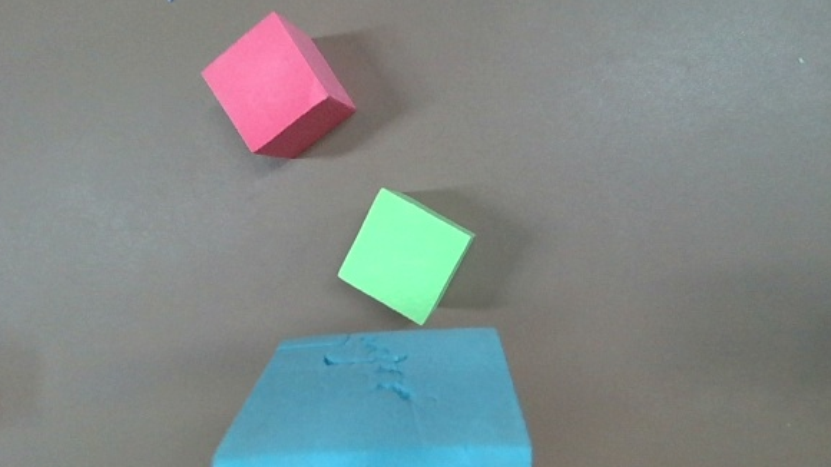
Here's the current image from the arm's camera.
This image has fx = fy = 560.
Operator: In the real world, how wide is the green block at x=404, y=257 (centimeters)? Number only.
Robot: 6.0
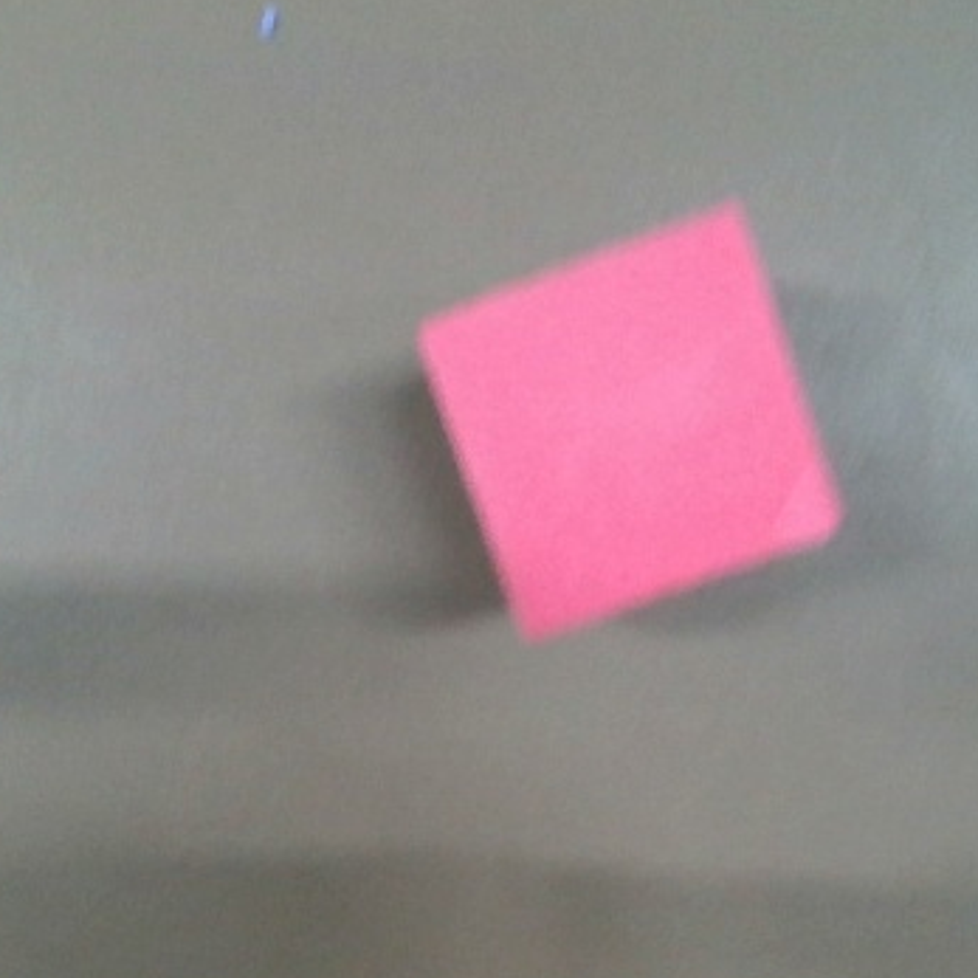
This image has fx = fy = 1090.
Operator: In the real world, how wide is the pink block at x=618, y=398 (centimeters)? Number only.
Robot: 6.0
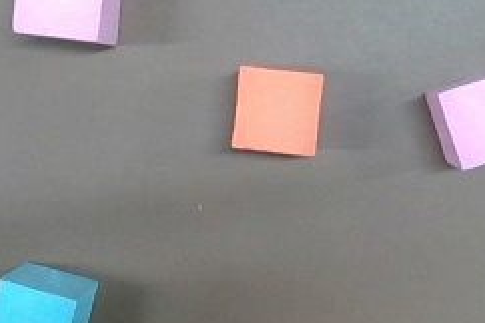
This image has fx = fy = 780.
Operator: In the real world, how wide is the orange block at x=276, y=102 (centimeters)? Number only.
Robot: 6.0
